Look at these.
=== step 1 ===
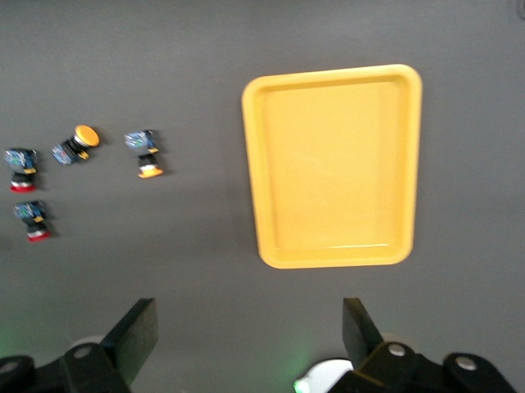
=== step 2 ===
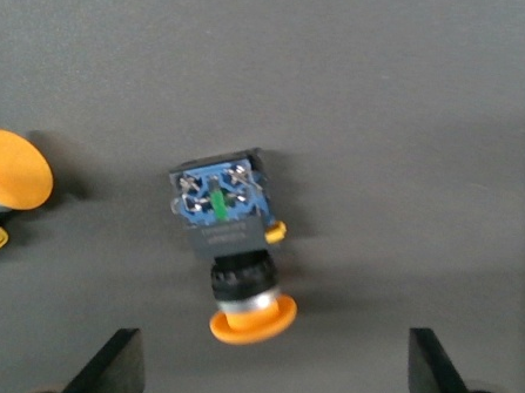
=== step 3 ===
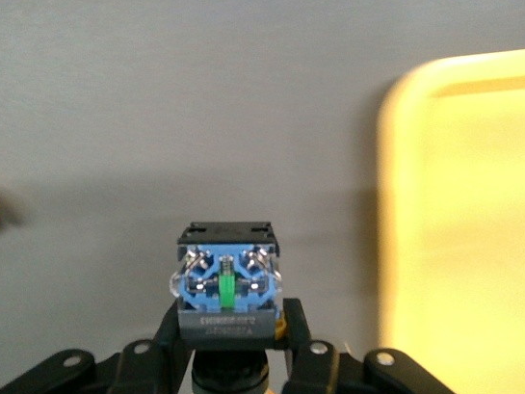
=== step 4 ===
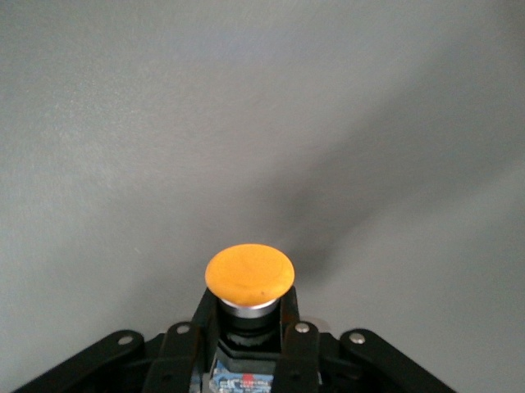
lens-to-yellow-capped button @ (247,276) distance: 14.3 centimeters
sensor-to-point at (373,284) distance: 24.2 centimeters
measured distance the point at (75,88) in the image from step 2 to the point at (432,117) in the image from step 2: 15.8 centimeters
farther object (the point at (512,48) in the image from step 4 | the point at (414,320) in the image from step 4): the point at (414,320) in the image from step 4
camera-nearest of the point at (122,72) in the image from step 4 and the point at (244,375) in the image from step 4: the point at (244,375) in the image from step 4
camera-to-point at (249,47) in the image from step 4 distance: 18.2 centimeters
